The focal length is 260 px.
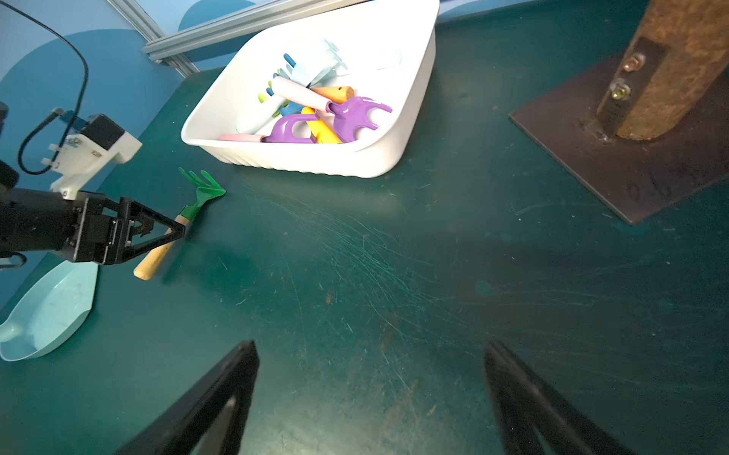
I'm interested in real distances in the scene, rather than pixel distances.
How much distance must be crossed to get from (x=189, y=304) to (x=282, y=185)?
182 mm

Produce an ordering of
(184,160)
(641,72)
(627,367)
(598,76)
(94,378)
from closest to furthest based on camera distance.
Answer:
(627,367)
(641,72)
(598,76)
(94,378)
(184,160)

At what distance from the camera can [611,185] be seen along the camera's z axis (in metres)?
0.21

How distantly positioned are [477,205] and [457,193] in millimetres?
24

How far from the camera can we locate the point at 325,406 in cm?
21.2

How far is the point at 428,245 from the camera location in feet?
0.81

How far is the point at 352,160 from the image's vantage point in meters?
0.27

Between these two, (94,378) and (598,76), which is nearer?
(598,76)

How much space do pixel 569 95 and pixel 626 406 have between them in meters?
0.26

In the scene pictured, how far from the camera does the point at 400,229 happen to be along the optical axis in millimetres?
265

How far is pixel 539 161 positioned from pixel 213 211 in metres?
0.42

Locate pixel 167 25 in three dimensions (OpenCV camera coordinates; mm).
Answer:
(-478, -438, 621)

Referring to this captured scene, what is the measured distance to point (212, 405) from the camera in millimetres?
78

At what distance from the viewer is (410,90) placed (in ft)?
0.84

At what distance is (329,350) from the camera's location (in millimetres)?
232

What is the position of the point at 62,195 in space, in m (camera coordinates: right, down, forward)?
(-0.292, -0.020, 0.246)

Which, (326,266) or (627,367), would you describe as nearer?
(627,367)

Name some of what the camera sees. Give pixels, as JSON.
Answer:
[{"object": "pale blue scoop", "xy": [51, 307]}]
